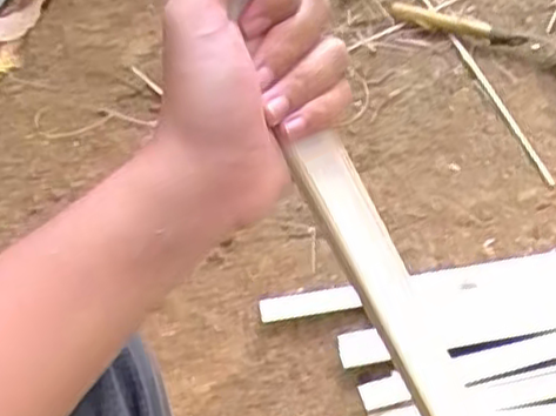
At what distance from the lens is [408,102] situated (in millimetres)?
1104

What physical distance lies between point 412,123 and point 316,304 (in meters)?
0.321

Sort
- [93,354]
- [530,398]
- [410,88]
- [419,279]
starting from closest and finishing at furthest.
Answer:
[93,354] → [530,398] → [419,279] → [410,88]

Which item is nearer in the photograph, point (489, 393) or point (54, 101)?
point (489, 393)

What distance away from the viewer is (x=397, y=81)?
44.48 inches

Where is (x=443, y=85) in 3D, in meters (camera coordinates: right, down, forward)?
(0.225, -0.167, 1.115)

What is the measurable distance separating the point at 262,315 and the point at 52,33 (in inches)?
25.49

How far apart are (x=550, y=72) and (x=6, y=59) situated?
758 millimetres

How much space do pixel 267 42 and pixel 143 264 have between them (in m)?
0.109

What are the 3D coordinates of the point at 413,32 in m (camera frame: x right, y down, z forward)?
(0.195, -0.254, 1.183)

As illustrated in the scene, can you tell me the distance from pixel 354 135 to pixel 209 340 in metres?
0.335

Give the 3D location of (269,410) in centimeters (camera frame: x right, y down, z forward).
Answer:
(-0.8, 20.0, 83.1)

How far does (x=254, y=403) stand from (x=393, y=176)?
33.4 centimetres

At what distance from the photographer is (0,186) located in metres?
1.044

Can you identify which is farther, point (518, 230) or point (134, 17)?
point (134, 17)

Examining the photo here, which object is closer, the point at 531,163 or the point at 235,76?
the point at 235,76

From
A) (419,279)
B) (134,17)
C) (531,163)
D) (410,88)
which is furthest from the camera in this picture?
(134,17)

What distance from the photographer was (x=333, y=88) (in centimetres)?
37.9

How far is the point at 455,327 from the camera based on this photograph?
81.7 cm

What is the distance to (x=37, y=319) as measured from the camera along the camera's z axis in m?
0.322

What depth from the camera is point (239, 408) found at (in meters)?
0.835

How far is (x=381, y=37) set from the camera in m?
1.195

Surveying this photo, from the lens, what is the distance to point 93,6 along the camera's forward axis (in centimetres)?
133.0
